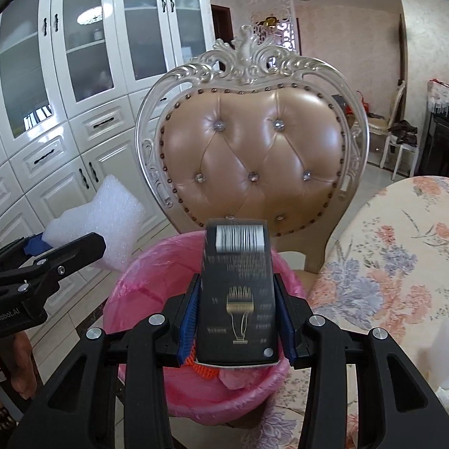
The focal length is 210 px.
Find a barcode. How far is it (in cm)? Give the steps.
Pixel: (239, 238)
Edges: (216, 238), (264, 238)
Apparent span = 264 - 216 = 48 px
Physical span ~ 2.7 cm
Distance from the camera = focal length * physical span / apparent span = 210 * 2.7 / 48 = 11.8 cm
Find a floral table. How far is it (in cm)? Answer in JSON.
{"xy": [407, 259], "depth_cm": 26.4}
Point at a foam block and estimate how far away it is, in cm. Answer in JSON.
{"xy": [103, 221], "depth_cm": 12.8}
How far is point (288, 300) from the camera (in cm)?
9.4
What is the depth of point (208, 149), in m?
0.432
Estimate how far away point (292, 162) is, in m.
0.426
